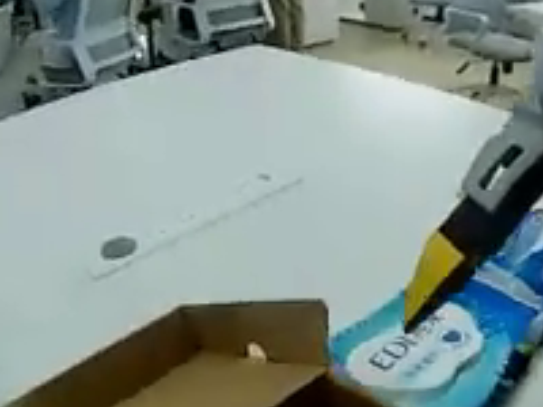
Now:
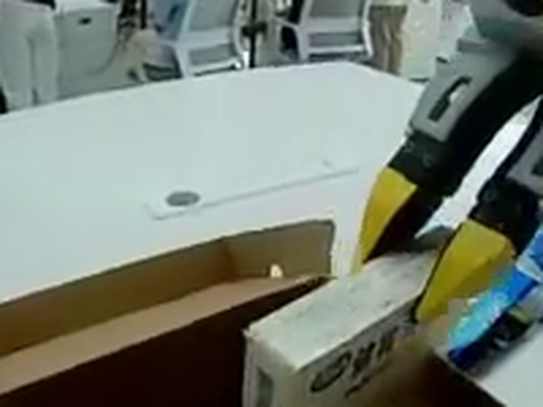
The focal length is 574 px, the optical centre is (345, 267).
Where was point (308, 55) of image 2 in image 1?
[209, 35]
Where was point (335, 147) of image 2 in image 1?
[271, 156]
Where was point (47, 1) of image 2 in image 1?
out of view
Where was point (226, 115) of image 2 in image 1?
[145, 130]
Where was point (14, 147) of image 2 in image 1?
out of view
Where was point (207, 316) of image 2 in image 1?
out of view
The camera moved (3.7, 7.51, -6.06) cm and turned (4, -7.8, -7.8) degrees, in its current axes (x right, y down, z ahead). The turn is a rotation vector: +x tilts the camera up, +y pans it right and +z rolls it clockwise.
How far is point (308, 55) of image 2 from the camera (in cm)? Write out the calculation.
In image 1: (209, 35)
Lens distortion: too large to triangulate
Depth ≈ 305.3 cm
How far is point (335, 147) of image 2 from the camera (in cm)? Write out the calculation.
In image 1: (271, 156)
Lens distortion: small
Without the rotation = (271, 156) rotated by (-4, 7.8, 7.8) degrees = (362, 194)
Parallax in y = 194 - 147 = 47 px
Pixels from centre = 194 - 267 = -73 px
Depth = (focal length * move down - pixels from centre * move ahead) / parallax = (574 * 7.51 - (-73) * (-6.06)) / 47 = (4310.74 - 442.38) / 47 = 3868.36 / 47 = 82.3 cm
